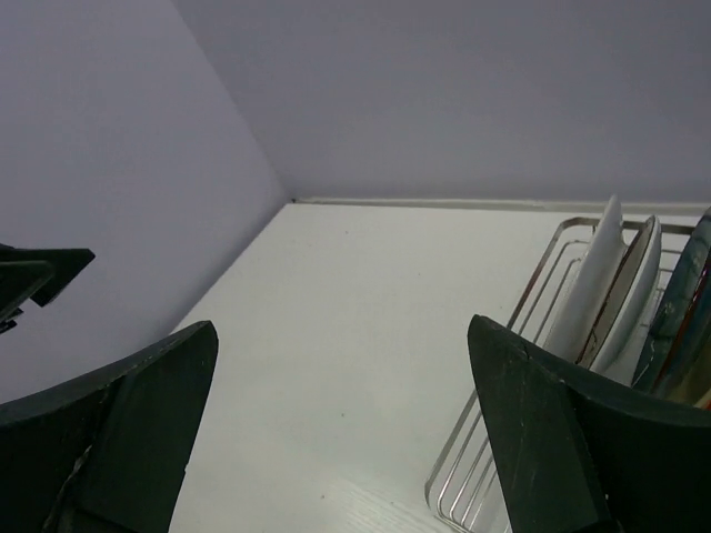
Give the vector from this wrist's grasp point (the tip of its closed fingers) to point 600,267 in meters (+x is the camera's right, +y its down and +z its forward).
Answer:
(0.212, -0.021, 0.222)

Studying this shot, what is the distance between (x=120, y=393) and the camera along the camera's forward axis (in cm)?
8.8

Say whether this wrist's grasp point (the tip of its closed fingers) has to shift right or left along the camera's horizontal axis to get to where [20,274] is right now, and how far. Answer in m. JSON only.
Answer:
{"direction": "left", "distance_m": 0.270}

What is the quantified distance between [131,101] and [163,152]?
0.105 m

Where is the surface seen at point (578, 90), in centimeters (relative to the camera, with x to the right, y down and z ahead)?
(31.6, -25.7, 62.3)

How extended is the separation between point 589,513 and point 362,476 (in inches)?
19.57

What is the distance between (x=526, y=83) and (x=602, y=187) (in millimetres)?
217

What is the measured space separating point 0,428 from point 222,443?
637 millimetres

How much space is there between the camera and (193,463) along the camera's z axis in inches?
24.78

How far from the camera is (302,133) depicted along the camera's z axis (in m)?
0.960

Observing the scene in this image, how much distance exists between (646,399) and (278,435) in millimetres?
593

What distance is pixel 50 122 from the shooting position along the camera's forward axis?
2.339 ft

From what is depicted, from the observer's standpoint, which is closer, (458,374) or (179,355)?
(179,355)

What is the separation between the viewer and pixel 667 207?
63.9 cm

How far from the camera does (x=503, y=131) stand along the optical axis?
0.730 m

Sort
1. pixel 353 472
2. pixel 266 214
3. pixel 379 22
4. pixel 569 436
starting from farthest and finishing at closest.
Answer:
pixel 266 214 → pixel 379 22 → pixel 353 472 → pixel 569 436

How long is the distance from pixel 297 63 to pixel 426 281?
0.481 meters

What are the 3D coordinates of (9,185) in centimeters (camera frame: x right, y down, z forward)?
(-54.6, -13.1, 68.0)

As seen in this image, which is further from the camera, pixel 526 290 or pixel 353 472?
pixel 526 290

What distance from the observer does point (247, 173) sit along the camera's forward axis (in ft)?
3.377

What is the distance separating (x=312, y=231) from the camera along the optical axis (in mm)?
949

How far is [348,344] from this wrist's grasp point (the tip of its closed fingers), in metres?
0.540

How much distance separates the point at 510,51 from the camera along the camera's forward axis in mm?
628

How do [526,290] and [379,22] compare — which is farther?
[379,22]

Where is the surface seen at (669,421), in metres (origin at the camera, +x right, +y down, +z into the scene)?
(0.043, 0.021, 0.060)

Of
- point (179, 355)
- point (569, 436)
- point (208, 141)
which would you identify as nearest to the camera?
point (569, 436)

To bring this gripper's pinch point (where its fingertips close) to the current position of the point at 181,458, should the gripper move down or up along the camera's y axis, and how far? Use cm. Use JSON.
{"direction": "down", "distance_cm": 3.2}
